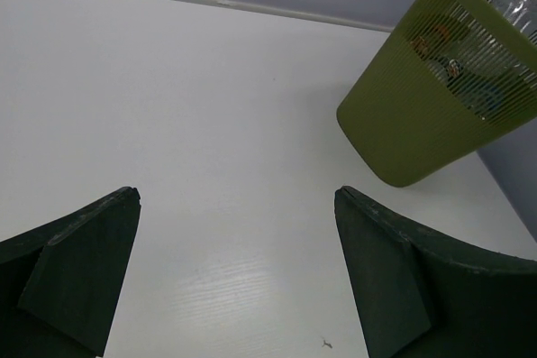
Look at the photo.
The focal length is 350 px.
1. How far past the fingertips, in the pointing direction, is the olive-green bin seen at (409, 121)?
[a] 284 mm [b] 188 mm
[a] 284 mm
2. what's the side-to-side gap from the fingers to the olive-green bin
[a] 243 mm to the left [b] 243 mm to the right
[b] 243 mm to the right
